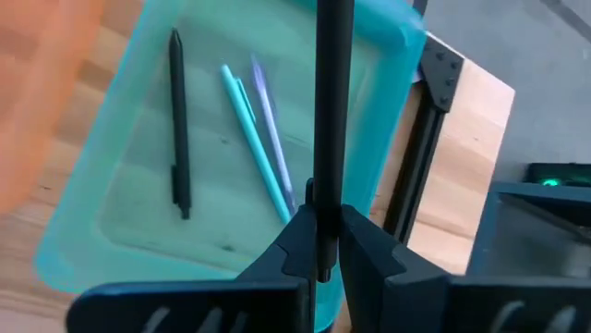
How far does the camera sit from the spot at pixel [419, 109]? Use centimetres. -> 31.6 centimetres
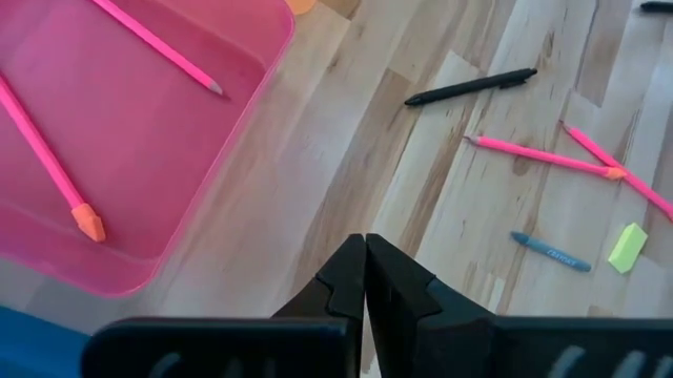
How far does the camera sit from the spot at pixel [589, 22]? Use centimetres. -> 36.1 centimetres
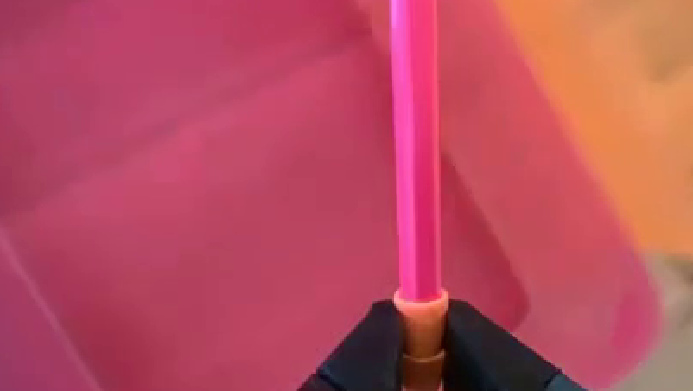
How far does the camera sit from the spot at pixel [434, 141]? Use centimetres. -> 9.6 centimetres
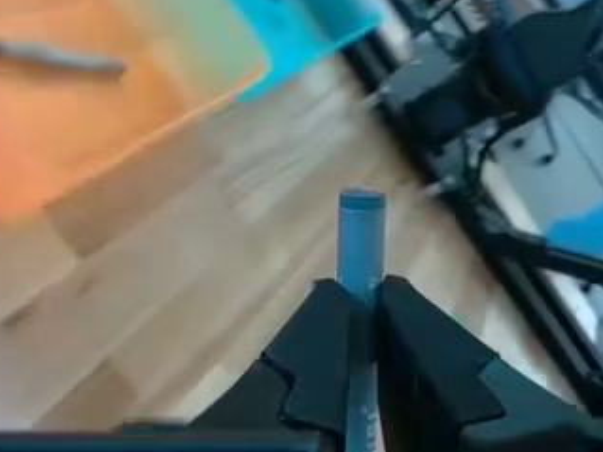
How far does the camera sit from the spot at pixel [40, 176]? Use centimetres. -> 31.4 centimetres
